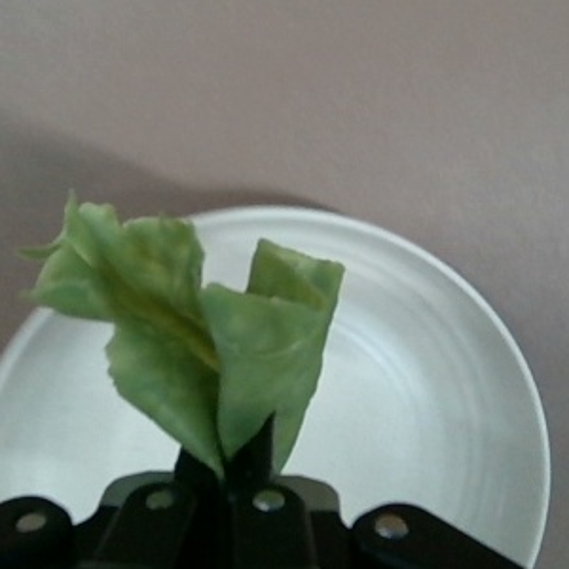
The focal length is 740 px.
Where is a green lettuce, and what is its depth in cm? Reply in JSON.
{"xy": [211, 361], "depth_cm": 13.4}
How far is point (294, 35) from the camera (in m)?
0.260
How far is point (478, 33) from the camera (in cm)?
26.6
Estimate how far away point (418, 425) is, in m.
0.269
